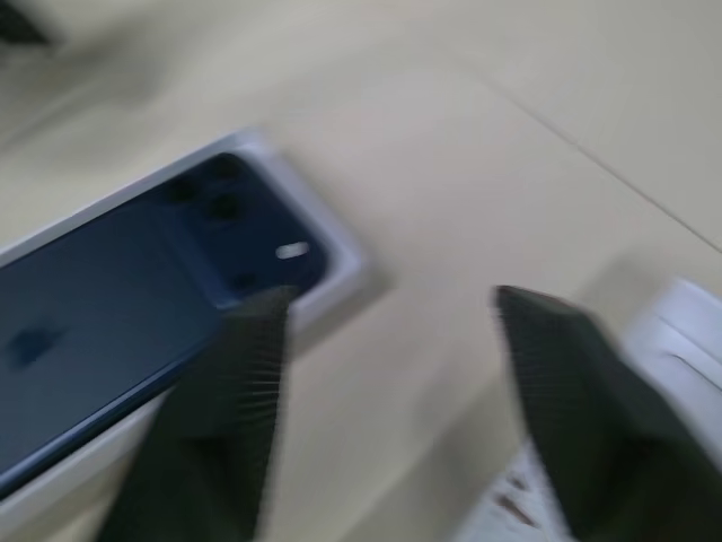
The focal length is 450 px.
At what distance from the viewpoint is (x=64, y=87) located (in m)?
0.24

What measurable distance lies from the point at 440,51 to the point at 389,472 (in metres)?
0.22

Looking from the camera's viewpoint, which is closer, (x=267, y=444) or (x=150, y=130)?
(x=267, y=444)

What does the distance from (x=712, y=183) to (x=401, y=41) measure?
17.0 centimetres

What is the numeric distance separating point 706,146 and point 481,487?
0.19 metres

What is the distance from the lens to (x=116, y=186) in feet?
0.67

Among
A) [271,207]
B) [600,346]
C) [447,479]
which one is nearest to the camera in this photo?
[600,346]

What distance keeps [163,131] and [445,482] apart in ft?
0.66

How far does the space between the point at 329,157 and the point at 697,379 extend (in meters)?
0.17

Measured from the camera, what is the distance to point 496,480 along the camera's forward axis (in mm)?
138

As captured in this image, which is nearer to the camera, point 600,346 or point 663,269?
point 600,346

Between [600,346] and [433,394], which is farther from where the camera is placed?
[433,394]

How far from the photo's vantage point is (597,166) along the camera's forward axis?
0.668 ft

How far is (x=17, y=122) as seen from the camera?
0.754ft

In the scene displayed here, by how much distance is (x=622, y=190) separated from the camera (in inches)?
7.74

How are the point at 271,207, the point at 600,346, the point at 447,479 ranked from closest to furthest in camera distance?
the point at 600,346 < the point at 447,479 < the point at 271,207

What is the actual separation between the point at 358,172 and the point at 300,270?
57 millimetres

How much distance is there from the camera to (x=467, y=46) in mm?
247

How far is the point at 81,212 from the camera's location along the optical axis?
195 mm

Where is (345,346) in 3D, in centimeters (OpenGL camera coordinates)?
(-0.3, -2.8, -16.4)

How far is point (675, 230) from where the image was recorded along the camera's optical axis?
0.18 m

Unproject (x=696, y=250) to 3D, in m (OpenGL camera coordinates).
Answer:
(0.139, 0.008, -0.180)

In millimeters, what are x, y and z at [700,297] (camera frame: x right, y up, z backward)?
(122, -10, -156)
